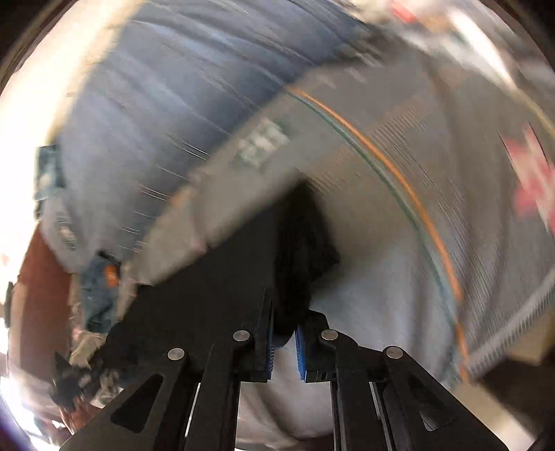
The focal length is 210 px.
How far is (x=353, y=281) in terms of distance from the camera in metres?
0.133

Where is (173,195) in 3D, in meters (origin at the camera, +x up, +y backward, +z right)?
(0.107, -0.483, -0.277)

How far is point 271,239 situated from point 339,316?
0.086m

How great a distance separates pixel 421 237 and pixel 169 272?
0.304 m

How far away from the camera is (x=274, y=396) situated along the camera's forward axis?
0.138 m

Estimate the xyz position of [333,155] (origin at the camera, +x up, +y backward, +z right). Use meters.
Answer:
(0.073, -0.177, 0.044)

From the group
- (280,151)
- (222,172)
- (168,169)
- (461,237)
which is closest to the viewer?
(461,237)

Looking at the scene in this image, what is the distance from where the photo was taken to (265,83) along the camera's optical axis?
348 millimetres

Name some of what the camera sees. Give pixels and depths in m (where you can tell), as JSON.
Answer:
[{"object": "pillow", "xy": [145, 115], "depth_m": 0.340}, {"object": "pants", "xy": [301, 250]}]

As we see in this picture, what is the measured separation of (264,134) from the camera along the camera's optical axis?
0.262 meters

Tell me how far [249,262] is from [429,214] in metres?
0.152

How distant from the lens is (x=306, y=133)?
0.691ft

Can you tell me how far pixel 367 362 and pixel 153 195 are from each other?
0.560 m

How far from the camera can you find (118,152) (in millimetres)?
375

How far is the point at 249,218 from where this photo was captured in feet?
0.695

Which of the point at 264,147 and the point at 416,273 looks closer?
the point at 416,273

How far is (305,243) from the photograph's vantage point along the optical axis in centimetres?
16.1

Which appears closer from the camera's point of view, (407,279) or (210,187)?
(407,279)
